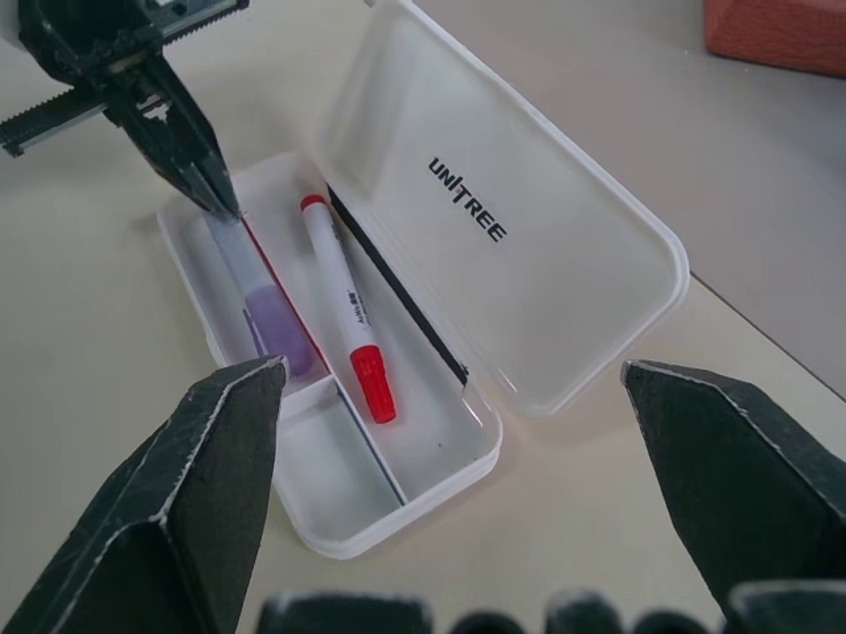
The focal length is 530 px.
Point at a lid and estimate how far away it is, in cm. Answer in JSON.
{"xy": [508, 225], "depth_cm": 20.8}
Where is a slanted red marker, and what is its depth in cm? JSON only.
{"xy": [343, 303], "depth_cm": 23.4}
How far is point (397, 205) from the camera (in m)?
0.251
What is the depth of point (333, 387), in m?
0.217
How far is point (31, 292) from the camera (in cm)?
24.9
